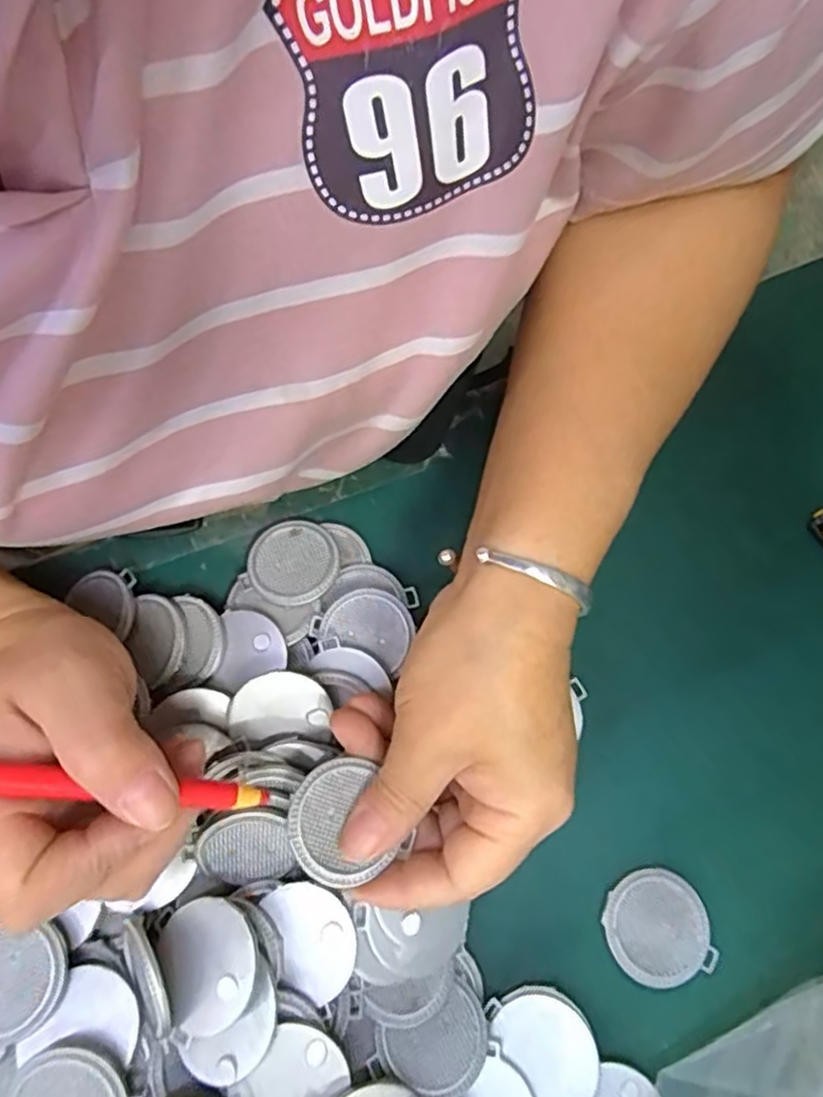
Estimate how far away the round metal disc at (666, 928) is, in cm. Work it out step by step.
Endpoints: (659, 868), (659, 990)
True span ≈ 4.9 cm
Apparent span = 990 - 868 = 122 px
Focal length ≈ 680 px
Depth = focal length * true span / apparent span = 680 * 4.9 / 122 = 27.3 cm
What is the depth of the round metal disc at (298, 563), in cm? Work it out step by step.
Endpoints: (246, 563), (340, 563)
True span ≈ 4.1 cm
Apparent span = 340 - 246 = 94 px
Depth = focal length * true span / apparent span = 680 * 4.1 / 94 = 29.7 cm
